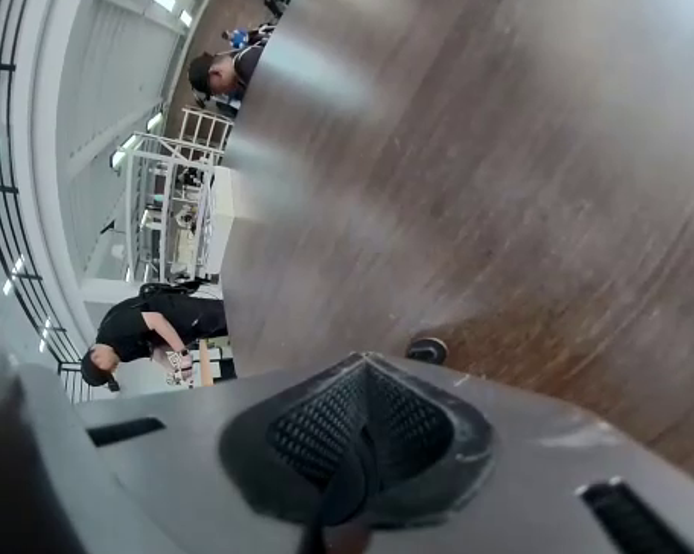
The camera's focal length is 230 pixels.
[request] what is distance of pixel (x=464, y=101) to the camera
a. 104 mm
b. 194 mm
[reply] a
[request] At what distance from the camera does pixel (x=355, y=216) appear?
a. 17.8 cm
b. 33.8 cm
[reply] a
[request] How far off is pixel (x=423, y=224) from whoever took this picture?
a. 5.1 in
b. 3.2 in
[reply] a
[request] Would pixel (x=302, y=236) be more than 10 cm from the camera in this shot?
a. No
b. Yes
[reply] b
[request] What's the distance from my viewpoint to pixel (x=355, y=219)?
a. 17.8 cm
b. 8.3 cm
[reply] a
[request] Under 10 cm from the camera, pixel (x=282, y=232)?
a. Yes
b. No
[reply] b
